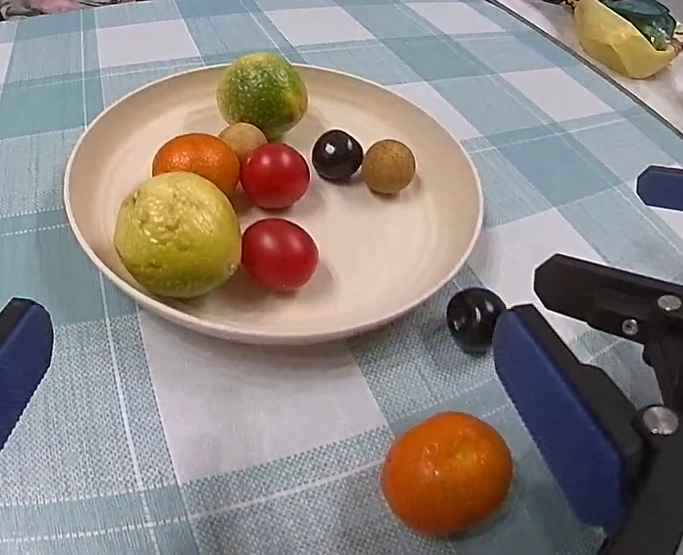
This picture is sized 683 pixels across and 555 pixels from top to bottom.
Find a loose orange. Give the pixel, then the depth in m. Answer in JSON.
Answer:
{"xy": [447, 470], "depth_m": 0.161}

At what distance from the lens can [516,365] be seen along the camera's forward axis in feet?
0.365

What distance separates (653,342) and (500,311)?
0.319 ft

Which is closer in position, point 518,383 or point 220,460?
point 518,383

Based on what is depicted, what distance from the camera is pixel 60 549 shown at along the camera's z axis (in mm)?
150

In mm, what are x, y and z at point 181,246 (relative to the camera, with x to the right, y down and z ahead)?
(-59, -11, 191)

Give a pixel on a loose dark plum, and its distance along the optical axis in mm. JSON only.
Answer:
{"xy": [475, 319], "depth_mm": 223}

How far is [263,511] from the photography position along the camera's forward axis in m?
0.177

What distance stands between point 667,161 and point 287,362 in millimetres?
347

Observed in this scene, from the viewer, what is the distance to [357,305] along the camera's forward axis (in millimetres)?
240

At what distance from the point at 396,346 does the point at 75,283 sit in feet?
0.488

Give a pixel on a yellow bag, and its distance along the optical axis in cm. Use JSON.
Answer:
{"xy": [624, 37], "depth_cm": 64.9}

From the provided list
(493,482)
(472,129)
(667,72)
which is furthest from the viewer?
(667,72)

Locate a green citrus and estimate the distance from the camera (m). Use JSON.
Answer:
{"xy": [262, 95], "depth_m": 0.283}

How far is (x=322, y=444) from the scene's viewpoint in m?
0.198

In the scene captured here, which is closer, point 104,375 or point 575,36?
point 104,375

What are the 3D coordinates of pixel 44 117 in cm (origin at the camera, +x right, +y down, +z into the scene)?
(-19.9, -10.0, 30.4)

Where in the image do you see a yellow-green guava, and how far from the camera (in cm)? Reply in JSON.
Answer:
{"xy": [177, 237], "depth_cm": 19.1}

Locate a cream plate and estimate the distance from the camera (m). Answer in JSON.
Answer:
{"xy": [400, 266], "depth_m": 0.259}

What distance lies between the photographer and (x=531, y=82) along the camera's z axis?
427 mm

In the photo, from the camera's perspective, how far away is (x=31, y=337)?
0.321 ft

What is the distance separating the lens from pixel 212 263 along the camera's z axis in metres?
0.197

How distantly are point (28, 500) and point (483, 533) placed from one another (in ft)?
0.535
